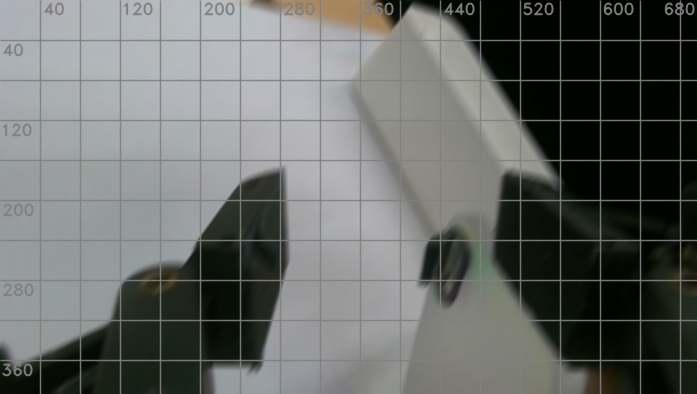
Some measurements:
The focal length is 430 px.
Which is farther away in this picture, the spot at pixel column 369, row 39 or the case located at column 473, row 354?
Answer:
The spot at pixel column 369, row 39
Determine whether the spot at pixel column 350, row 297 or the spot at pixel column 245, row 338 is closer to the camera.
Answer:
The spot at pixel column 245, row 338
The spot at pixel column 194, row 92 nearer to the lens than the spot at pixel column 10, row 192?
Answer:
Nope
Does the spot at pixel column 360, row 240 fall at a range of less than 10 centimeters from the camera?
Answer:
Nope
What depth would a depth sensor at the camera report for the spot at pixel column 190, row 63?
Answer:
~31.2 centimeters
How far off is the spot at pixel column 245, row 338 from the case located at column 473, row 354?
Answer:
~12.7 centimeters
